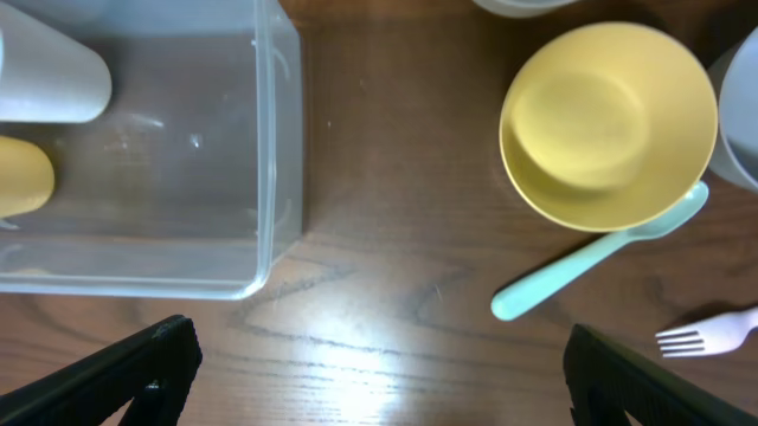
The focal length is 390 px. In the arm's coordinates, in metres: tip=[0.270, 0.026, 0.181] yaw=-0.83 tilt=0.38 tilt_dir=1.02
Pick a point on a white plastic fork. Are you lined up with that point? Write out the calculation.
White plastic fork: at (712, 336)
Where the gripper would land: (404, 243)
Error right in the picture ≈ 0.211 m
Error up in the picture ≈ -0.059 m
Picture right, in the arm's axes = (cos(yaw), sin(yaw)) = (cos(-0.83), sin(-0.83)) = (0.675, -0.738)
Picture up, in the arm's axes = (-sin(yaw), cos(yaw)) = (0.738, 0.675)
Move = error right × picture right + error up × picture up = 0.211 × (0.675, -0.738) + (-0.059) × (0.738, 0.675) = (0.099, -0.196) m
Goal = tip + move = (0.270, 0.026) + (0.099, -0.196) = (0.369, -0.170) m
Distance to move = √(0.099² + (-0.196)²) = 0.220 m
Lined up (within 0.02 m)? 0.220 ≥ 0.02, so no
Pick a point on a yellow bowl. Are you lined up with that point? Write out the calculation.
Yellow bowl: at (609, 118)
Where the gripper would land: (404, 243)
Error right in the picture ≈ 0.139 m
Error up in the picture ≈ 0.090 m
Picture right, in the arm's axes = (cos(yaw), sin(yaw)) = (cos(-0.83), sin(-0.83)) = (0.675, -0.738)
Picture up, in the arm's axes = (-sin(yaw), cos(yaw)) = (0.738, 0.675)
Move = error right × picture right + error up × picture up = 0.139 × (0.675, -0.738) + 0.090 × (0.738, 0.675) = (0.160, -0.042) m
Goal = tip + move = (0.270, 0.026) + (0.160, -0.042) = (0.430, -0.016) m
Distance to move = √(0.160² + (-0.042)²) = 0.165 m
Lined up (within 0.02 m)? 0.165 ≥ 0.02, so no
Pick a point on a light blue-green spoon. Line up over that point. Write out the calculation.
Light blue-green spoon: at (538, 285)
Where the gripper would land: (404, 243)
Error right in the picture ≈ 0.096 m
Error up in the picture ≈ -0.028 m
Picture right, in the arm's axes = (cos(yaw), sin(yaw)) = (cos(-0.83), sin(-0.83)) = (0.675, -0.738)
Picture up, in the arm's axes = (-sin(yaw), cos(yaw)) = (0.738, 0.675)
Move = error right × picture right + error up × picture up = 0.096 × (0.675, -0.738) + (-0.028) × (0.738, 0.675) = (0.044, -0.090) m
Goal = tip + move = (0.270, 0.026) + (0.044, -0.090) = (0.314, -0.064) m
Distance to move = √(0.044² + (-0.090)²) = 0.100 m
Lined up before the move (within 0.02 m)? 0.100 ≥ 0.02, so no
